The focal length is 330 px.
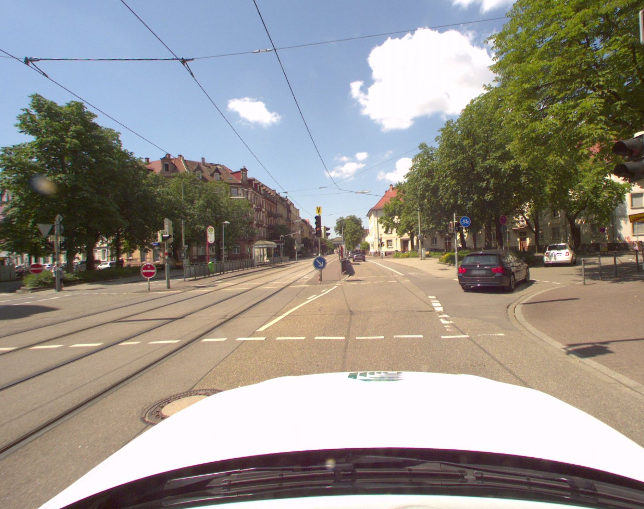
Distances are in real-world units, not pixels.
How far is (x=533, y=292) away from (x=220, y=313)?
9494 millimetres

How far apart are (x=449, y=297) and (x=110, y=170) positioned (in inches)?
1083

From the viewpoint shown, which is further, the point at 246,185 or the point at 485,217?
the point at 246,185

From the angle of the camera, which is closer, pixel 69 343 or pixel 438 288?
pixel 69 343

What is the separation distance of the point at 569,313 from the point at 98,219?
33.1 meters

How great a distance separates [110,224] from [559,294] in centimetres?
2989

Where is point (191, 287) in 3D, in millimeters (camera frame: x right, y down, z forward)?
(-6373, 1631, 18080)

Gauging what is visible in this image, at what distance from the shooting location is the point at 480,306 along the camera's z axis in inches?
325

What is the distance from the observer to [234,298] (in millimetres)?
12522

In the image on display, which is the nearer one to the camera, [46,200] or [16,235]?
[46,200]

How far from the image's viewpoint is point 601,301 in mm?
7397

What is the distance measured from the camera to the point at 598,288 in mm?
9432

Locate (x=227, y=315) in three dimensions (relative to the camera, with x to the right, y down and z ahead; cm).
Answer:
(-232, 153, 901)

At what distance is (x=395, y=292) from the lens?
38.5 ft

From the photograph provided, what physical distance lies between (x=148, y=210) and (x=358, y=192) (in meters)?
21.0

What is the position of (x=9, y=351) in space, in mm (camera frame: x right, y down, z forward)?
(-5324, 1662, 6734)

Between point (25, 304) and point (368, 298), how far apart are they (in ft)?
44.9

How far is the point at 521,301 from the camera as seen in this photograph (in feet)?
28.5

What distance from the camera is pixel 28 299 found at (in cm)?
1793

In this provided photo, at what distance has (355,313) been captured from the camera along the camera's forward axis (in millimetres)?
8046

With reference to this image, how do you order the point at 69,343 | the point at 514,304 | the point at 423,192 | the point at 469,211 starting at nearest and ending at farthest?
the point at 69,343 → the point at 514,304 → the point at 469,211 → the point at 423,192

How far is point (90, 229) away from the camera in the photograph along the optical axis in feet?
94.4

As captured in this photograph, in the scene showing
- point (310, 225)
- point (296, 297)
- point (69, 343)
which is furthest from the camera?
point (310, 225)
